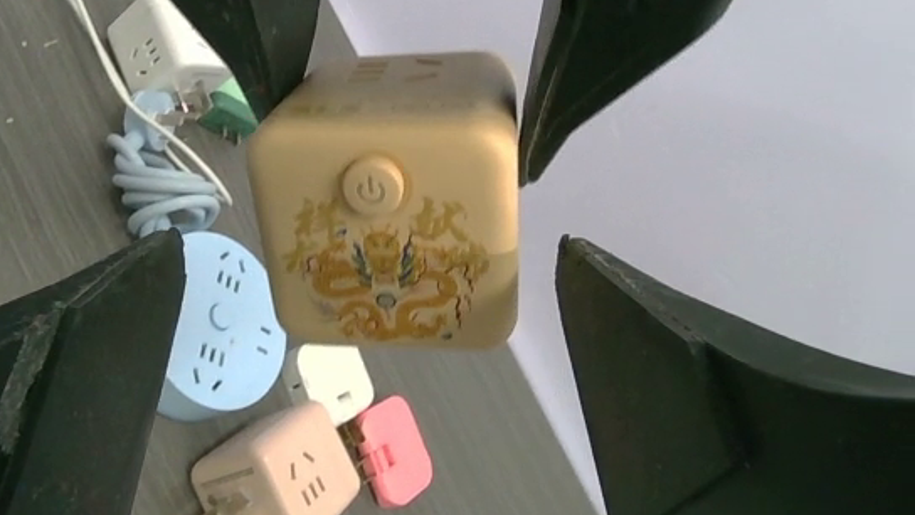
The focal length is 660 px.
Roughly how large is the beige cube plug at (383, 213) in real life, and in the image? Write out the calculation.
Real span ≈ 6.8 cm
Endpoints: (383, 58), (383, 342)
Span in pixels = 342 - 58 = 284 px
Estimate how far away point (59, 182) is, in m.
0.355
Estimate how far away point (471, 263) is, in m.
0.134
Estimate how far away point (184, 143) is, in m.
0.402
